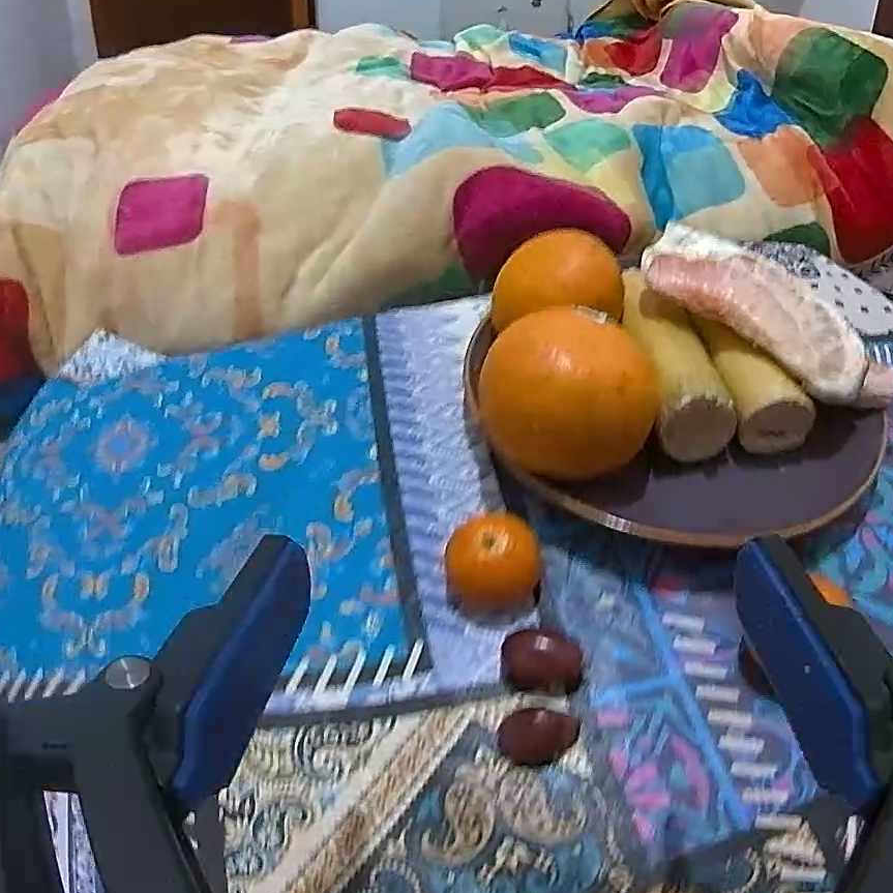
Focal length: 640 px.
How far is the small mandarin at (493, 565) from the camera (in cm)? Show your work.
Real size ≈ 3.3 cm
Endpoints: (443, 571), (542, 560)
Apparent size = sqrt((542 - 443)^2 + (571 - 560)^2) = 100 px
Depth = focal length * real size / apparent size = 640 * 3.3 / 100 = 21.1 cm
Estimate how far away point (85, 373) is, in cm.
35.1
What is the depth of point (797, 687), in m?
0.081
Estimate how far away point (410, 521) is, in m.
0.241
